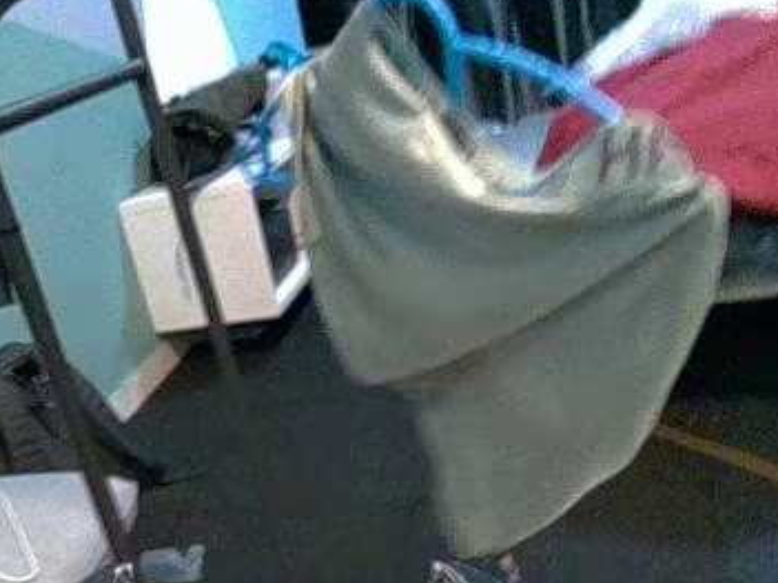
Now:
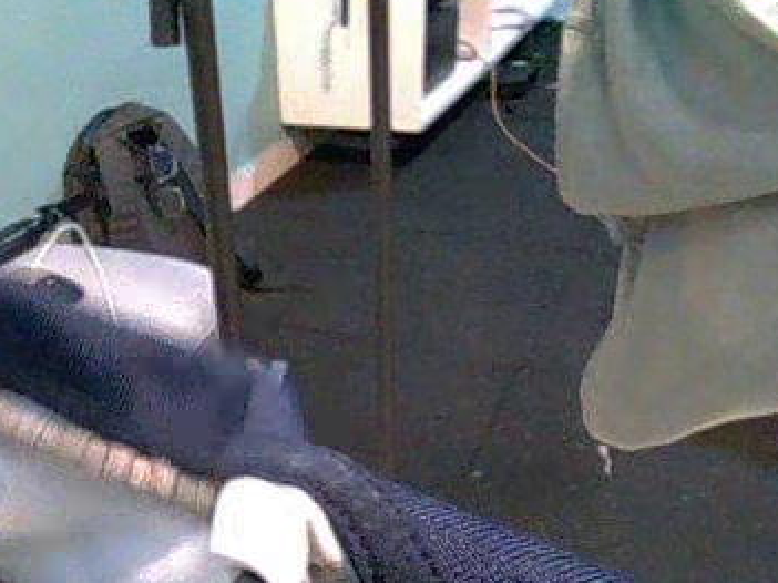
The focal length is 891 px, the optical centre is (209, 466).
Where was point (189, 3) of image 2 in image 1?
[14, 270]
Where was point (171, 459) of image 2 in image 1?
moved
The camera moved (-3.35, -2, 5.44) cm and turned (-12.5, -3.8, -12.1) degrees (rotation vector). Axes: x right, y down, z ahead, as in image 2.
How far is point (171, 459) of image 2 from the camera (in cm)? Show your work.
In image 1: it moved, so can't triangulate
Depth by eye ≈ 13.2 cm
